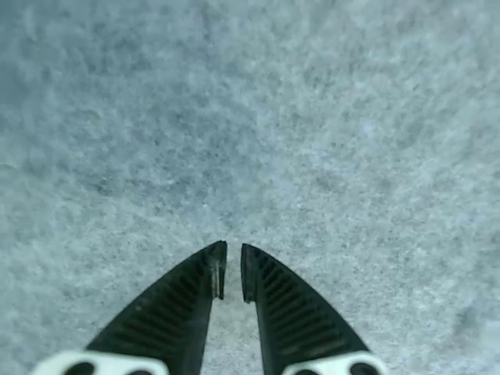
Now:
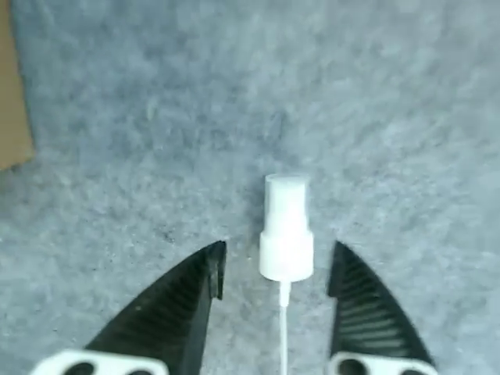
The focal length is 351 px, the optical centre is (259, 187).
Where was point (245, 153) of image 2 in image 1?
[168, 66]
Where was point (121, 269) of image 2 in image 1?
[61, 232]
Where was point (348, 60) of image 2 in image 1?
out of view
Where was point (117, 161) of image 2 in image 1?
[16, 101]
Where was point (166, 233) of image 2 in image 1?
[99, 184]
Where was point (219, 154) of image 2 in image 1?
[135, 72]
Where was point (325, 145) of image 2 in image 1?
[272, 39]
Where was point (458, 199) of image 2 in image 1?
[477, 92]
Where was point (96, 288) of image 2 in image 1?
[42, 257]
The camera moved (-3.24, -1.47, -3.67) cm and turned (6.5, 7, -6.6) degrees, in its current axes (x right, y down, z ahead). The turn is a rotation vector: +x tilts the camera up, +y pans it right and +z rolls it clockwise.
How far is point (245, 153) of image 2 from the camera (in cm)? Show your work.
Same point in image 1: (168, 66)
Lens distortion: small
With the camera's turn undone = (168, 66) rotated by (-6.5, -7, 6.6) degrees = (137, 93)
Shift in x = 137 − 245 = -108 px
Pixels from centre = 137 − 259 = -122 px
Depth = (focal length × move right − pixels from centre × move ahead) ÷ shift = (351 × (-3.24) − (-122) × (-3.67)) ÷ (-108) = (-1137.24 − 447.74) ÷ (-108) = -1584.98 ÷ (-108) = 14.7 cm
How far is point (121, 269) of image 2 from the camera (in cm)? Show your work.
Same point in image 1: (61, 232)
Lens distortion: small
With the camera's turn undone = (61, 232) rotated by (-6.5, -7, 6.6) degrees = (-11, 250)
Shift in x = -11 − 121 = -132 px
Pixels from centre = -11 − 259 = -270 px
Depth = (focal length × move right − pixels from centre × move ahead) ÷ shift = (351 × (-3.24) − (-270) × (-3.67)) ÷ (-132) = (-1137.24 − 990.9) ÷ (-132) = -2128.14 ÷ (-132) = 16.1 cm
